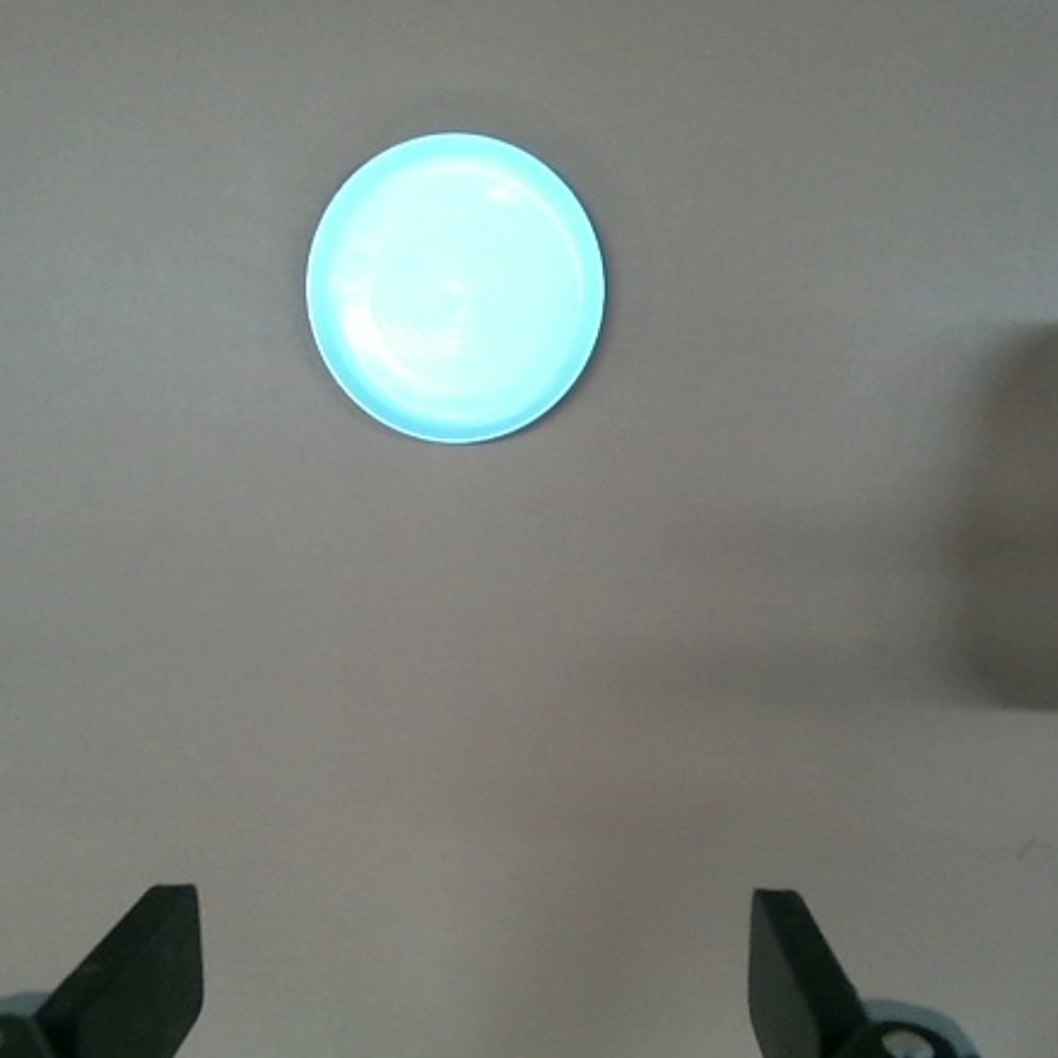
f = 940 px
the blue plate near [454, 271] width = 185 millimeters
